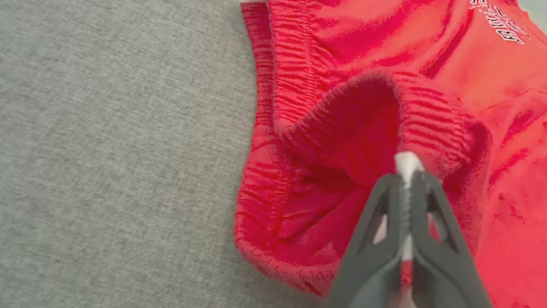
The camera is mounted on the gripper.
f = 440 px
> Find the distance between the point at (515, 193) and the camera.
Around 0.192 m.
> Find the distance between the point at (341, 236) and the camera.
Around 0.153 m.
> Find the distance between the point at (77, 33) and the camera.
Around 0.194 m.
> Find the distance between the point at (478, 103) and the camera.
Around 0.222 m.
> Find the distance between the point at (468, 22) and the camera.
Around 0.278 m.
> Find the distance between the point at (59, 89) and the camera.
Around 0.177 m.
